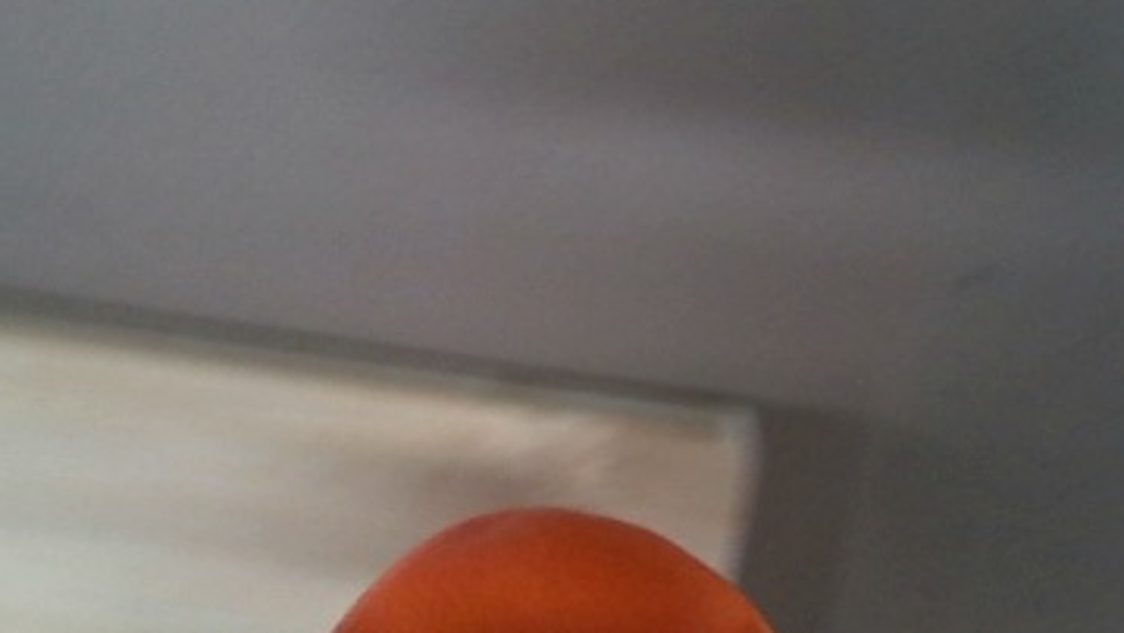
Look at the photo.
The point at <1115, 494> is 0.0 in above the table.
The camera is 8.1 in above the table.
